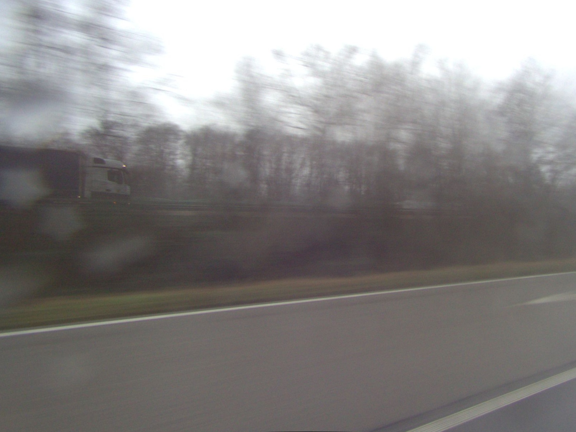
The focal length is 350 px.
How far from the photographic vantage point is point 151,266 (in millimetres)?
9704

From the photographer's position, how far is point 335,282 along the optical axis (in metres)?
7.65

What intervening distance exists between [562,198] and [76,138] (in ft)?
81.1

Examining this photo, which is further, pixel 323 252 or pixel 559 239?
pixel 559 239

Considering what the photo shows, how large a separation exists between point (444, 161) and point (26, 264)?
634 inches

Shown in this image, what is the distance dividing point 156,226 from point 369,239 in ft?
24.1

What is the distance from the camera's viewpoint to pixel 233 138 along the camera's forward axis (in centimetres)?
1198

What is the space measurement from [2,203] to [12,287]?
1915mm

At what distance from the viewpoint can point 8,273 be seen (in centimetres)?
840

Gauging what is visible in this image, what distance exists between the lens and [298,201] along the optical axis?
12.2 meters

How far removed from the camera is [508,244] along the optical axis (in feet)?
53.9

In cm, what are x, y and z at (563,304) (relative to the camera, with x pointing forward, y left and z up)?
(593, -486, -149)

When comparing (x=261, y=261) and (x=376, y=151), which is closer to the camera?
(x=261, y=261)

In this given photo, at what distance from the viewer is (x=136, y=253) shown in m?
9.85

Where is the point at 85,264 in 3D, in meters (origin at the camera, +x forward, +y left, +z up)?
(10.24, 5.60, -1.30)

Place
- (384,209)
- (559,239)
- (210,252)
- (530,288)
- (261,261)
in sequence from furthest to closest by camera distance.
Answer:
(559,239) > (384,209) > (261,261) > (210,252) > (530,288)

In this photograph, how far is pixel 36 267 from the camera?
8.40 metres

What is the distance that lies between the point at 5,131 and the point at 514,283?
13.1 meters

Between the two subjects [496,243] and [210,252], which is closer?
[210,252]

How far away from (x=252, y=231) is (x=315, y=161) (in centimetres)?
441

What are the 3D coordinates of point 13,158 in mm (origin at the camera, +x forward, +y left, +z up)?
(9067, 6637, 1337)

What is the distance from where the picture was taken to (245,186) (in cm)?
1146

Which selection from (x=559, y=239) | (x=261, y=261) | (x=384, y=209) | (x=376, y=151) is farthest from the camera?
(x=559, y=239)
